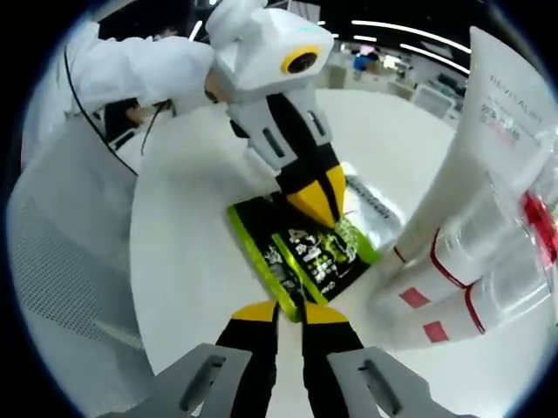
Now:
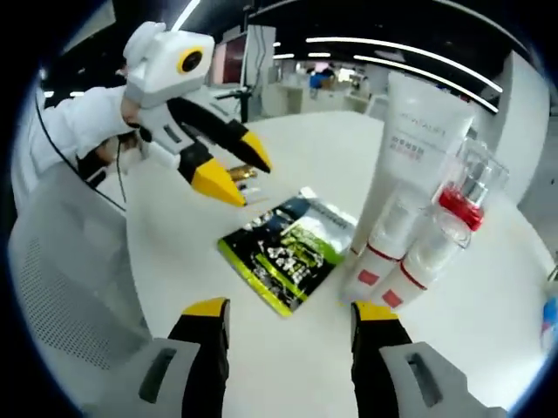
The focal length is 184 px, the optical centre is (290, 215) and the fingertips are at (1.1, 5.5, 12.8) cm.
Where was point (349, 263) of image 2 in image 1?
[387, 268]
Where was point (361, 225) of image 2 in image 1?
[416, 222]
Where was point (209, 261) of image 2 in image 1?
[212, 232]
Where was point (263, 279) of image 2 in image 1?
[276, 268]
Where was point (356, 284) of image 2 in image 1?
[393, 301]
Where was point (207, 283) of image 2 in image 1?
[206, 259]
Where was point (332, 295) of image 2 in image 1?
[358, 308]
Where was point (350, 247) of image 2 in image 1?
[393, 246]
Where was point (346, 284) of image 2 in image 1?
[379, 296]
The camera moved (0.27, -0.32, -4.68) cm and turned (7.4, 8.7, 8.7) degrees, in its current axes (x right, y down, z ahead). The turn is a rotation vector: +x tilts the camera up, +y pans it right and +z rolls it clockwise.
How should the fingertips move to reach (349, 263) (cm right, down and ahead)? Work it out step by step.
In image 1: (387, 268)
Lens distortion: too large to triangulate
Depth by eye ≈ 18.3 cm
Right of the camera ≈ 6.2 cm
Down from the camera ≈ 5.0 cm
Offset = (right, down, depth) − fingertips = (6.2, 5.0, 18.3) − (1.1, 5.5, 12.8) = (5.1, -0.5, 5.5) cm
Between the fingers? no
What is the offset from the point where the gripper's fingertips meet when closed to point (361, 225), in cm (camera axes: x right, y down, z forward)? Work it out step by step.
In image 1: (416, 222)
Lens distortion: too large to triangulate
Depth by eye ≈ 15.3 cm
Right of the camera ≈ 6.2 cm
Down from the camera ≈ 0.9 cm
Offset = (right, down, depth) − fingertips = (6.2, 0.9, 15.3) − (1.1, 5.5, 12.8) = (5.1, -4.6, 2.5) cm
Between the fingers? no
